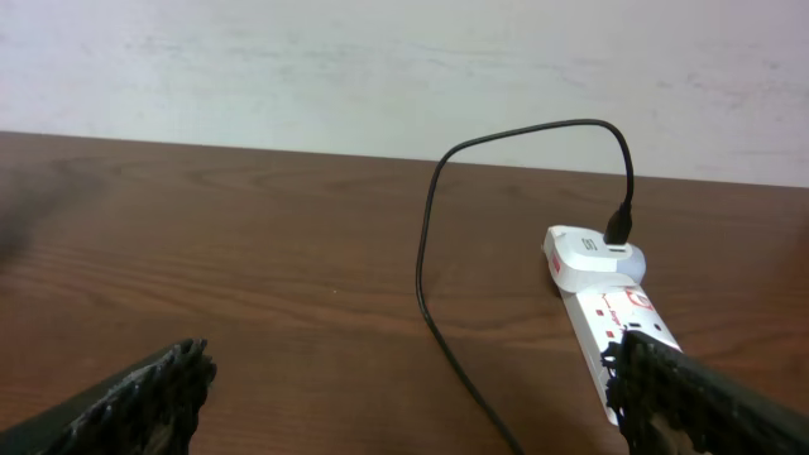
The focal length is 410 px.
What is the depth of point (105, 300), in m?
0.344
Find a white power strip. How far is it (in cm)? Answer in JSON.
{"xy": [597, 269], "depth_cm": 31.9}
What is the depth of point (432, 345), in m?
0.309
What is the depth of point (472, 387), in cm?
27.6
